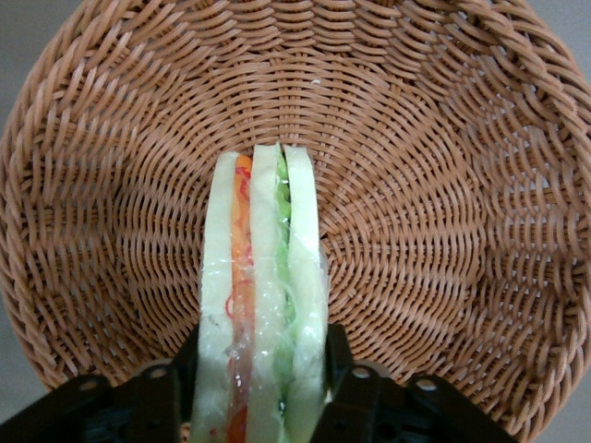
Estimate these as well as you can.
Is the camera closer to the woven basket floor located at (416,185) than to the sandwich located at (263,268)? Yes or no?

no

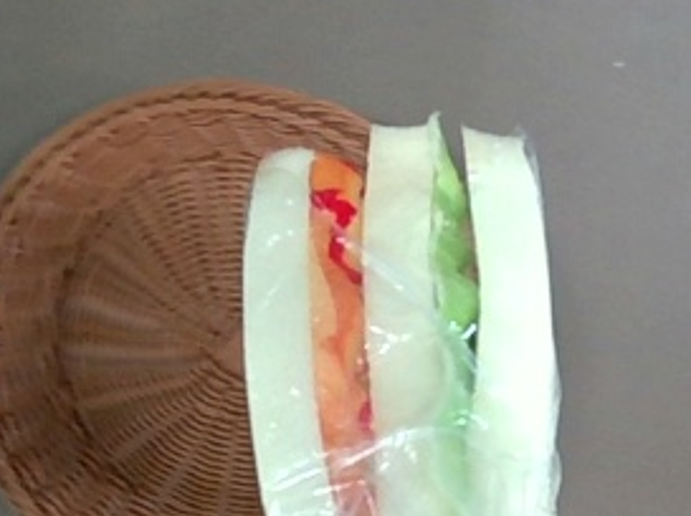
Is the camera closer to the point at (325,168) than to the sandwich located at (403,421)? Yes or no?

no

